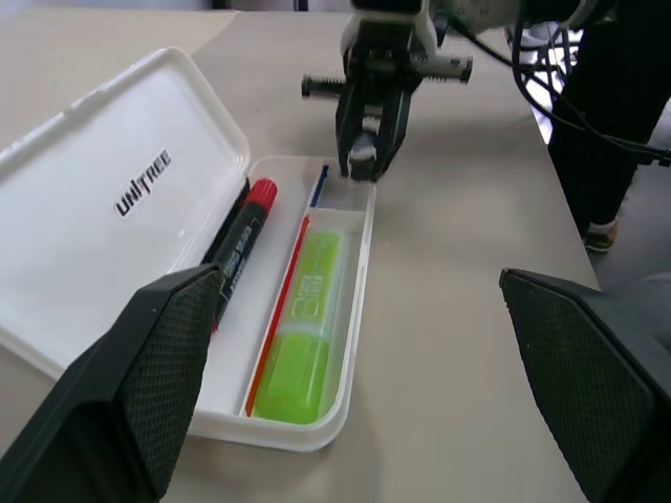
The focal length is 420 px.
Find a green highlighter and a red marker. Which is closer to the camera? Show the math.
Green highlighter: at (304, 324), depth ≈ 19.6 cm
Red marker: at (239, 244), depth ≈ 22.8 cm
Comparison: 19.6 < 22.8
Closer to the camera: green highlighter
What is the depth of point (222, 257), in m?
0.218
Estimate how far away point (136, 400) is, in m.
0.061
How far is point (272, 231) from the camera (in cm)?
25.9
